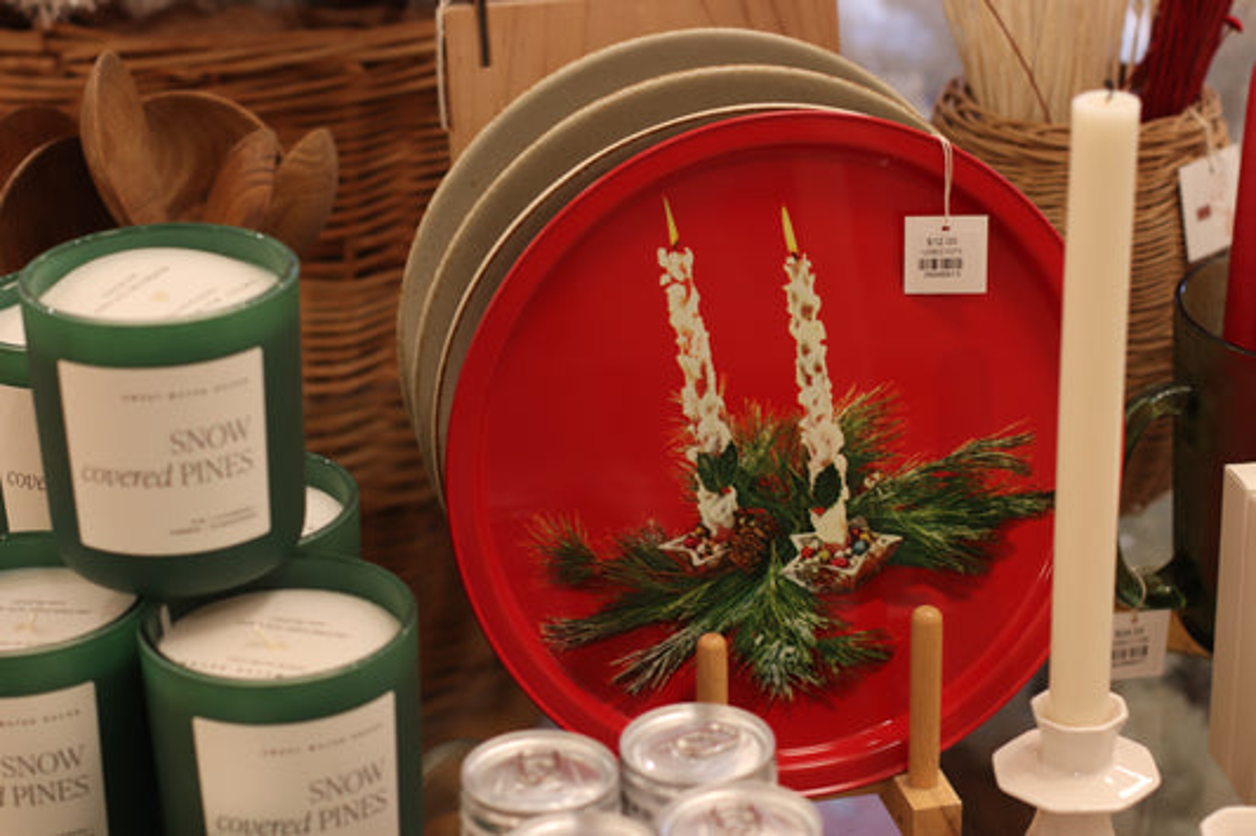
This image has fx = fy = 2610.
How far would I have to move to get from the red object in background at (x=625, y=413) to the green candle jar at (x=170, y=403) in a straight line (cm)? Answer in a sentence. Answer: The vector from the red object in background at (x=625, y=413) to the green candle jar at (x=170, y=403) has a length of 24.3 cm.
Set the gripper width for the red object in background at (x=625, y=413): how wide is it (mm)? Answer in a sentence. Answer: The real width of the red object in background at (x=625, y=413) is roughly 286 mm.
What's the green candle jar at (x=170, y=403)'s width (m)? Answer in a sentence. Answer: The green candle jar at (x=170, y=403) measures 0.090 m across.
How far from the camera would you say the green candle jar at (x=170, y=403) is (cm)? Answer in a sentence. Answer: The z-distance from the camera to the green candle jar at (x=170, y=403) is 89.2 cm.
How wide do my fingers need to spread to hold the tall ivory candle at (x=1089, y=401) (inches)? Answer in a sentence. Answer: For the tall ivory candle at (x=1089, y=401), the width is 0.8 in.
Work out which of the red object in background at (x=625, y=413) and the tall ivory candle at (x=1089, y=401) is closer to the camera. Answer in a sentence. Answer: Between the tall ivory candle at (x=1089, y=401) and the red object in background at (x=625, y=413), the nearer to the camera turns out to be the tall ivory candle.
